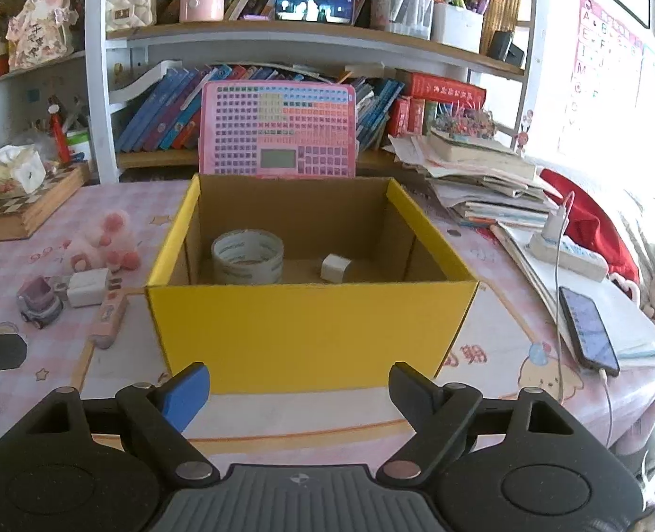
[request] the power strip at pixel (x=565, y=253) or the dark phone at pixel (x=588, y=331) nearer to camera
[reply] The dark phone.
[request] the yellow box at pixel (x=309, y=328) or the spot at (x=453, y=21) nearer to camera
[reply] The yellow box at pixel (x=309, y=328).
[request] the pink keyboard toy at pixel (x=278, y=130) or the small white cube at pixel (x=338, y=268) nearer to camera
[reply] The small white cube.
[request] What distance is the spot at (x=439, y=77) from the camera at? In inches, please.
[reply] Roughly 29.5 in.
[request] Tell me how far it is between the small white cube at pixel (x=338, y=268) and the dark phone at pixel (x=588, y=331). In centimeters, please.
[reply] Roughly 35.2 cm.
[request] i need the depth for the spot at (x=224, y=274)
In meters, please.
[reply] Roughly 0.367 m.
